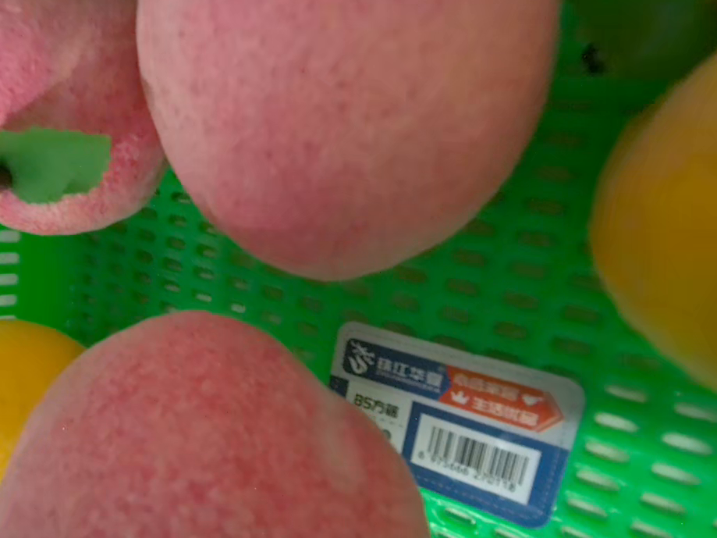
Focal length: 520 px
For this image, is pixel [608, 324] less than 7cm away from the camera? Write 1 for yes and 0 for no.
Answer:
0
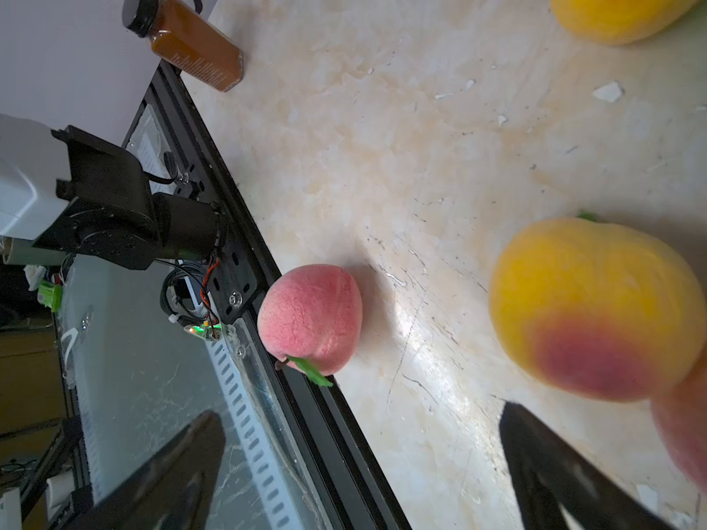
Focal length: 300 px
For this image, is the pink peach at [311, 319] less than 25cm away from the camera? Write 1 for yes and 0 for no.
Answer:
1
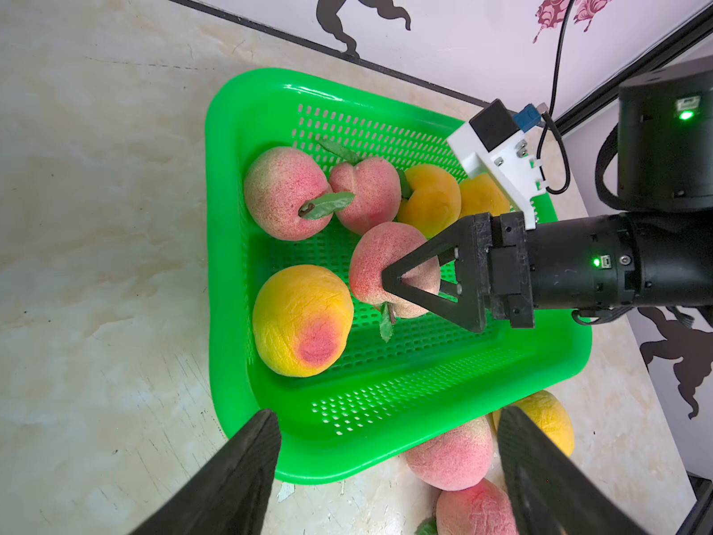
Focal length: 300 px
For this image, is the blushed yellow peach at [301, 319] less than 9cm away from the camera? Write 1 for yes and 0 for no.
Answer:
0
